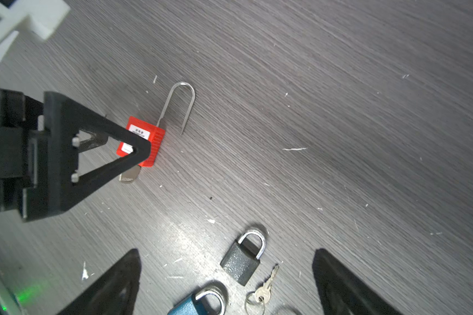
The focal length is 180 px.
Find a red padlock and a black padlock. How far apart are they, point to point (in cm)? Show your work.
Red padlock: pixel (142, 128), depth ≈ 20.3 cm
Black padlock: pixel (241, 262), depth ≈ 18.6 cm
Offset in the image plane ≈ 16.7 cm
Depth offset = 20.3 − 18.6 = 1.7 cm
Straight-line distance = √(offset in the image plane² + depth offset²) = √(16.7² + 1.7²) = 16.8 cm
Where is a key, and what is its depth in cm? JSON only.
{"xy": [263, 292], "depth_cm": 18.9}
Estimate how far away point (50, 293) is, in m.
0.239
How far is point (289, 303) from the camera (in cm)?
18.5
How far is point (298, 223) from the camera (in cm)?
18.9
